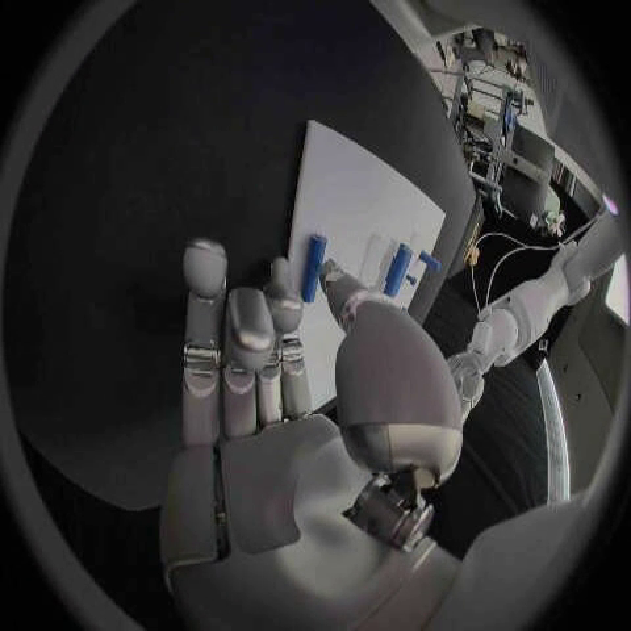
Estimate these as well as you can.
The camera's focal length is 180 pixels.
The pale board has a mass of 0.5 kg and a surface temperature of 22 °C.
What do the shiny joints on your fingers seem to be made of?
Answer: They seem to be made of metal.
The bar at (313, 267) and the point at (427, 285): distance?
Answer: 0.496 meters
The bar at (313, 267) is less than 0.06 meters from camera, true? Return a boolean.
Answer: false
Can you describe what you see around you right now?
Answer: My robotic hand is reaching over a dark surface, with its thumb and fingers near a pale flat board that has blue pieces on it. Another light-coloured robotic arm is visible to the right. Behind it is a cluttered area with cables and equipment.
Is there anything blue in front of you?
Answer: Yes, there are blue pieces on the pale board.
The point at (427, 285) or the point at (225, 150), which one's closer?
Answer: the point at (225, 150)
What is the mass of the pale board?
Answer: 0.5 kg
